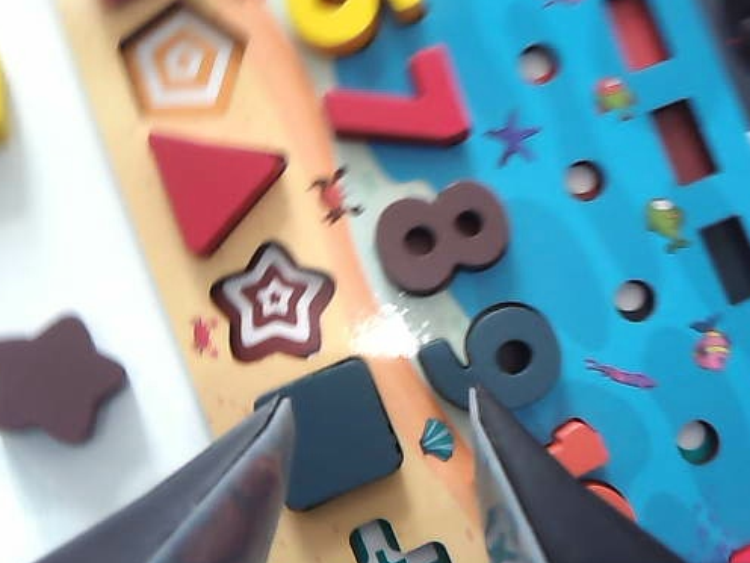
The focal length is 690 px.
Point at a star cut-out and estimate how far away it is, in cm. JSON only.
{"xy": [275, 301], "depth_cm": 20.0}
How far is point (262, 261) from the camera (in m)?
0.201
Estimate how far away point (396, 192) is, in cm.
20.0
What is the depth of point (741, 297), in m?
0.204
